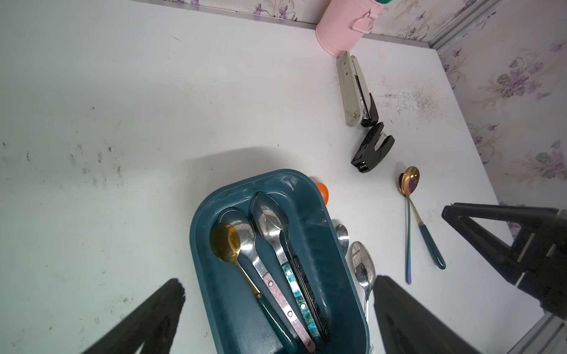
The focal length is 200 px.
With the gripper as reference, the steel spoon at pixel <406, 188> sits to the right.
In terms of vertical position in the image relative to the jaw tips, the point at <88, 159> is further up.
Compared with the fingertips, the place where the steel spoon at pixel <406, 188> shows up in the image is higher.
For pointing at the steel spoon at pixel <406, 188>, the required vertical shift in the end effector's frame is down.
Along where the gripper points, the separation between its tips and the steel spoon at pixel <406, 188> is 29 centimeters.
